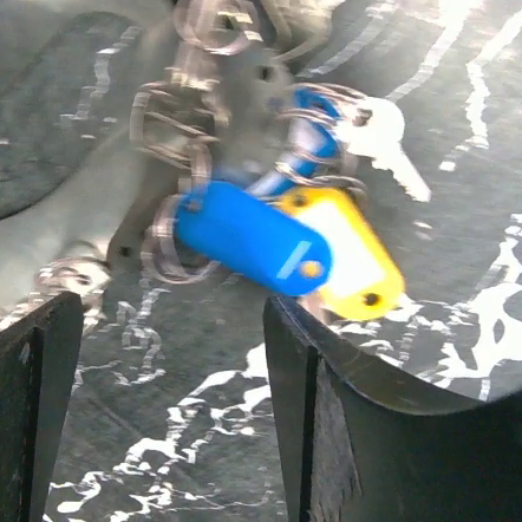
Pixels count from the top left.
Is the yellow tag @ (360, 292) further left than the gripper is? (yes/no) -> no
